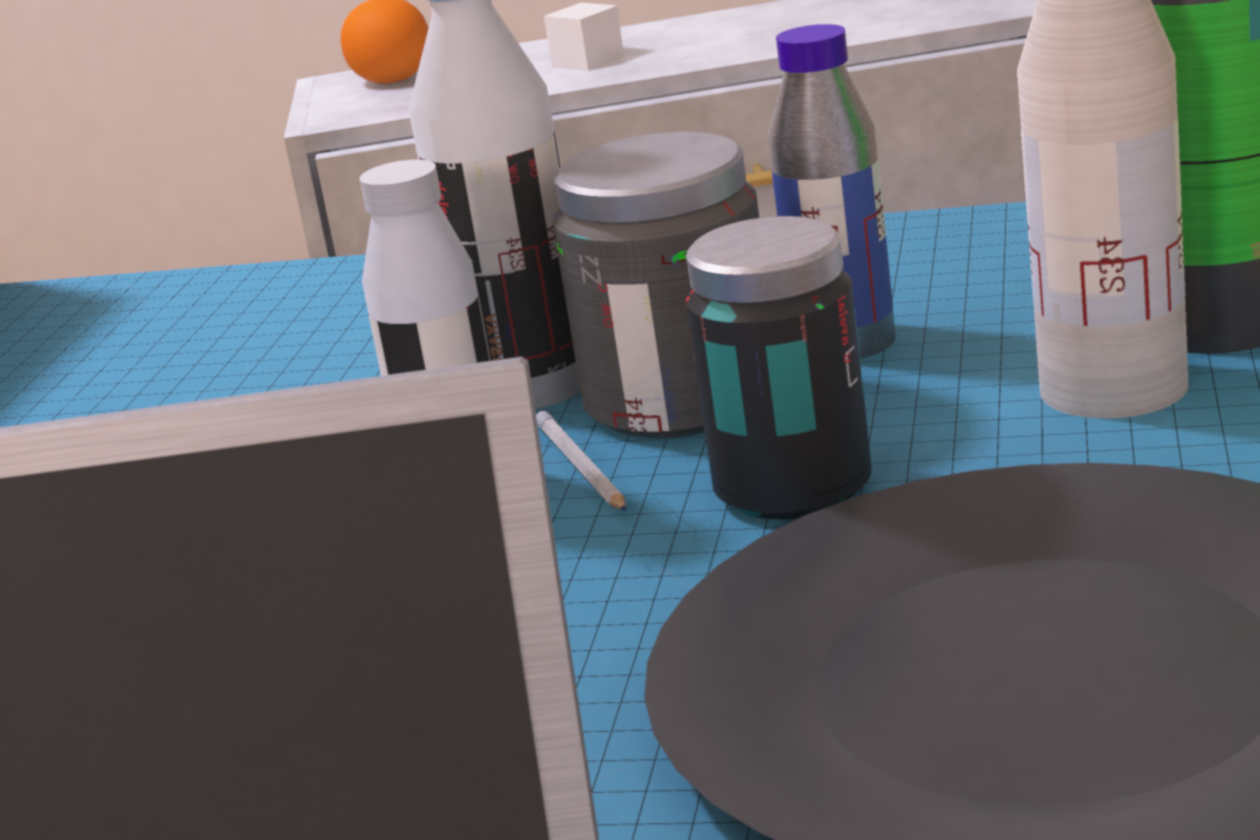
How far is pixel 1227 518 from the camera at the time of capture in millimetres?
734

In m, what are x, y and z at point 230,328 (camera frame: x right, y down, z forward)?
(-0.208, -0.048, 1.099)

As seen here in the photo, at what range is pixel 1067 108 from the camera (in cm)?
80.1

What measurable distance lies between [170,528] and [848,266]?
1.809 ft

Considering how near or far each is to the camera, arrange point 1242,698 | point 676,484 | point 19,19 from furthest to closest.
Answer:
point 19,19, point 676,484, point 1242,698

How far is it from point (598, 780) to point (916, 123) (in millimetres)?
1140

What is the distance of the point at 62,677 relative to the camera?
0.417 m

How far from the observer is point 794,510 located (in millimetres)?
799

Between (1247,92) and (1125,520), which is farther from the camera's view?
(1247,92)

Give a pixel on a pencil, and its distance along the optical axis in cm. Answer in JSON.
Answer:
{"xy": [581, 460], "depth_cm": 86.8}

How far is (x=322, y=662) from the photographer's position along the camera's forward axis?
1.360ft

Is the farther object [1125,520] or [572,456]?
[572,456]

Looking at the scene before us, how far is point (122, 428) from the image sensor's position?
1.341ft

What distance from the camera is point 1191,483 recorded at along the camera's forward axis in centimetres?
75.6

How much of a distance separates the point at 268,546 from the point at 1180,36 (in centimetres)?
54.7

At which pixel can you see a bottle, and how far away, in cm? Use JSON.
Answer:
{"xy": [833, 167], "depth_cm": 90.5}

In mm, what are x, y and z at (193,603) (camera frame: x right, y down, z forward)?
(-85, 36, 413)

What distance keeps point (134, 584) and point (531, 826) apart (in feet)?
0.300

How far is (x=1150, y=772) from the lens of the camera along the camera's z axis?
61.7 cm
